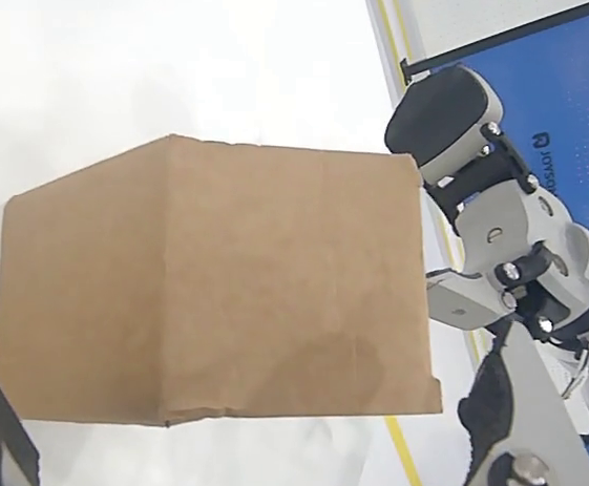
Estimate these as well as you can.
Could you figure out which of the carton near (204, 265) and point (534, 117) is farther away?
Options: point (534, 117) | the carton near (204, 265)
point (534, 117)
Is point (9, 463) further away from the camera than point (304, 445)?
Options: No | Yes
No
Compute the depth of point (498, 393) in camera coordinates.
Options: 23 centimeters | 16 centimeters | 11 centimeters | 7 centimeters
11 centimeters
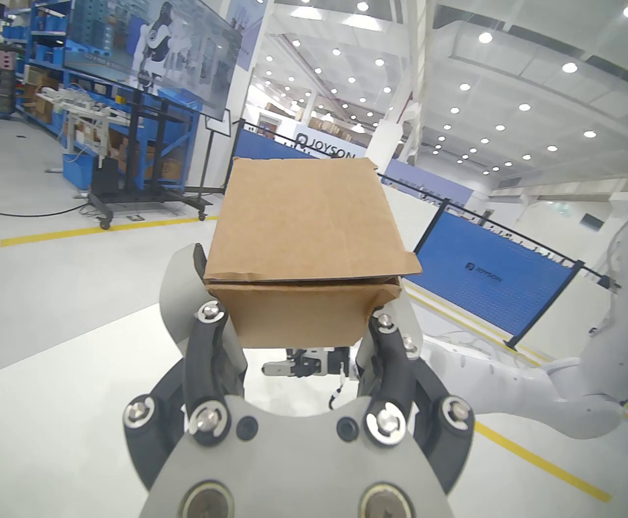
Could you figure out which of point (447, 88) and point (262, 156) is farther away?
Options: point (447, 88) | point (262, 156)
point (447, 88)
Is point (345, 453) further away from the camera than the carton near (303, 234)?
Options: Yes | No
No
Compute the depth of point (196, 308) in camera coordinates.
Options: 9 centimeters | 15 centimeters
9 centimeters
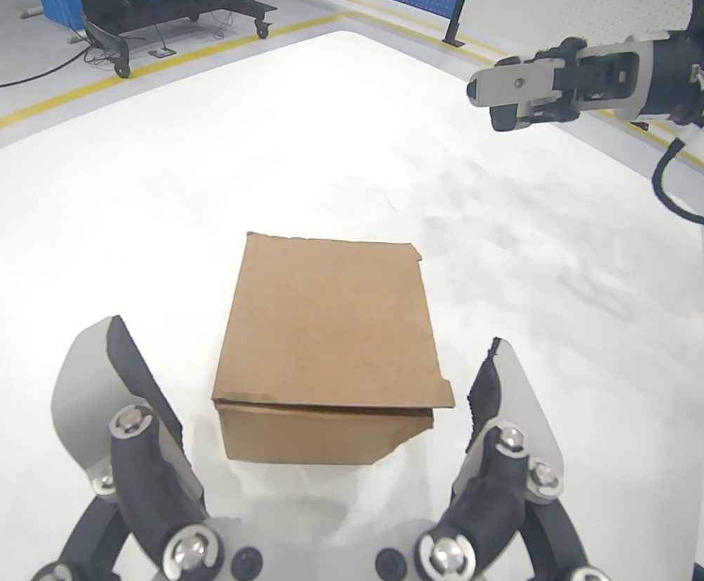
Could you figure out which of point (657, 72) and point (263, 444) is farther away?
Options: point (657, 72) | point (263, 444)
point (657, 72)
Is point (414, 32) further away from the camera than point (398, 417)?
Options: Yes | No
Yes
Compute the depth of point (520, 291) in camera coordinates.
Options: 47 centimeters | 77 centimeters | 18 centimeters | 29 centimeters
29 centimeters
